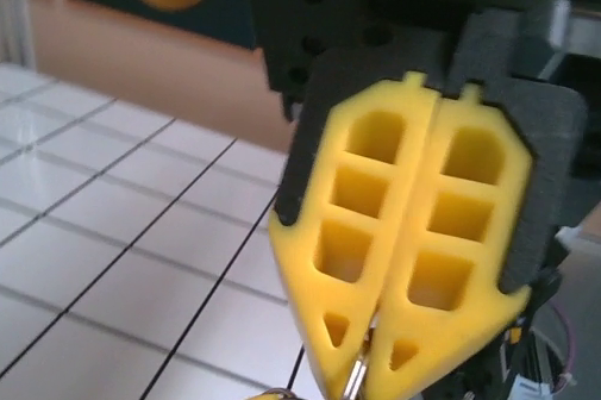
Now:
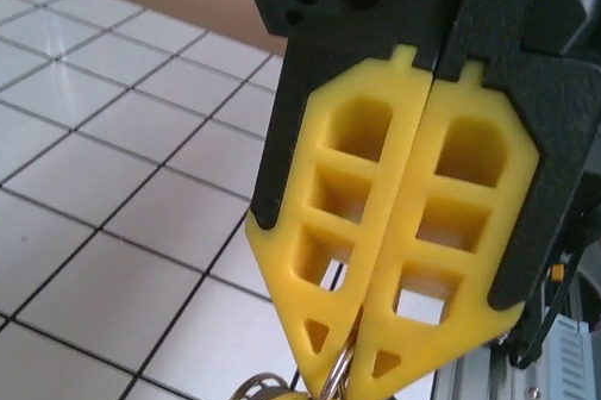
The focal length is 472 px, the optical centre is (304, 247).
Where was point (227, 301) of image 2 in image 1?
[194, 380]
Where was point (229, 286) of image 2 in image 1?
[195, 364]
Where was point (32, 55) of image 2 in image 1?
[3, 146]
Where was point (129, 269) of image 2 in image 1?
[93, 352]
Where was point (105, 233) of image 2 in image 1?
[69, 317]
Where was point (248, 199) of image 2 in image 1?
[213, 276]
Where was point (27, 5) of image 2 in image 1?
[1, 99]
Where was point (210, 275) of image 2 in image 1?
[176, 354]
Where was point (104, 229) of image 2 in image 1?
[69, 311]
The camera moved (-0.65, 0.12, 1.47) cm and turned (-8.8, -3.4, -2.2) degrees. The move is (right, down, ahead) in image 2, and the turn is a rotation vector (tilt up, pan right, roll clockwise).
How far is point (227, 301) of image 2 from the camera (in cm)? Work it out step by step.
Match in image 1: (194, 380)
Lens distortion: small
With the camera's turn undone = (194, 380) rotated by (8.8, 3.4, 2.2) degrees = (223, 300)
Parallax in x = 223 − 227 = -4 px, too small to triangulate
Depth ≈ 37.2 cm
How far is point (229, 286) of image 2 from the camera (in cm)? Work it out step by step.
Match in image 1: (195, 364)
Lens distortion: small
With the camera's turn undone = (195, 364) rotated by (8.8, 3.4, 2.2) degrees = (224, 285)
Parallax in x = 224 − 229 = -5 px, too small to triangulate
Depth ≈ 38.3 cm
